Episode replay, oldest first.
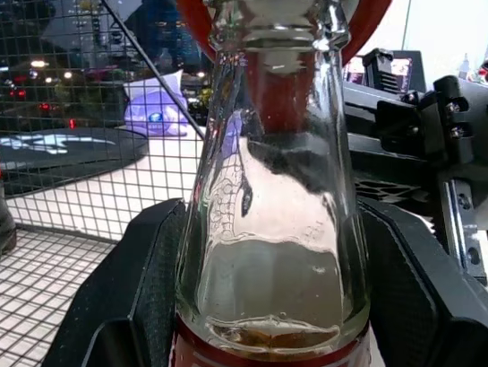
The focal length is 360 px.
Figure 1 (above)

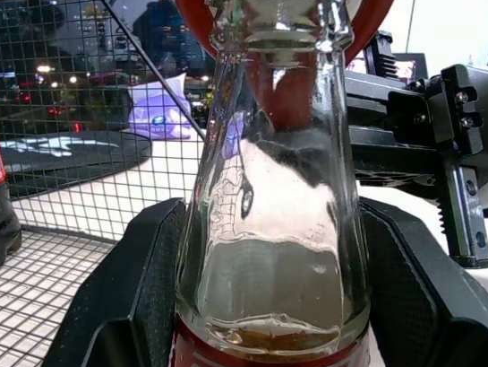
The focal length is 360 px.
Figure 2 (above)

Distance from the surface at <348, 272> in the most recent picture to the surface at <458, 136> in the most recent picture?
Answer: Looks like 8.4 centimeters.
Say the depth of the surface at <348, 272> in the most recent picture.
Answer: The camera is 7.3 centimeters from the surface at <348, 272> in the most recent picture.
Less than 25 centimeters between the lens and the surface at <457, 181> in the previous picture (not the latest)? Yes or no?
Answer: Yes
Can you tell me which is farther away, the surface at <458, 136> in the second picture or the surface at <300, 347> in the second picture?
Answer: I think the surface at <458, 136> in the second picture.
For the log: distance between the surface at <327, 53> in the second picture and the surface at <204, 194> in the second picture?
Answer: It's about 4.0 centimeters.
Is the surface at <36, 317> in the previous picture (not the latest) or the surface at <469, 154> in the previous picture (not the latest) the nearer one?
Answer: The surface at <469, 154> in the previous picture (not the latest), it seems.
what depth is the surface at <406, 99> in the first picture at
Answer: About 14.0 centimeters.
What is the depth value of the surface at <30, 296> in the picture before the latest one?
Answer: Approximately 24.4 centimeters.
